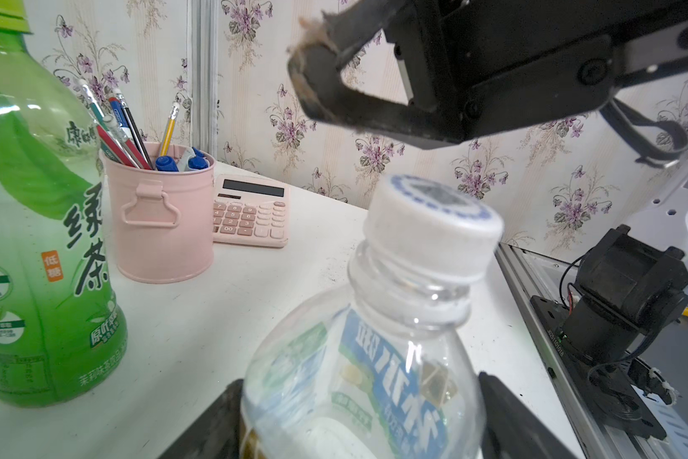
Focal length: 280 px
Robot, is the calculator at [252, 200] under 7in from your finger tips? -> no
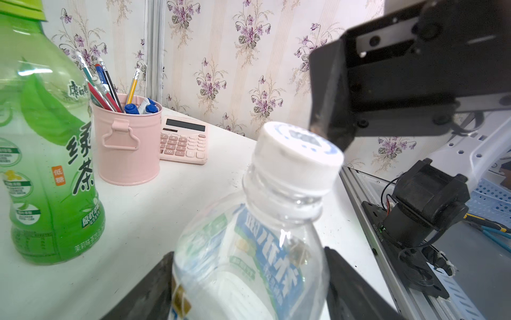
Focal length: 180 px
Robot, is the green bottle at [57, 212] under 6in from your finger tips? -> no
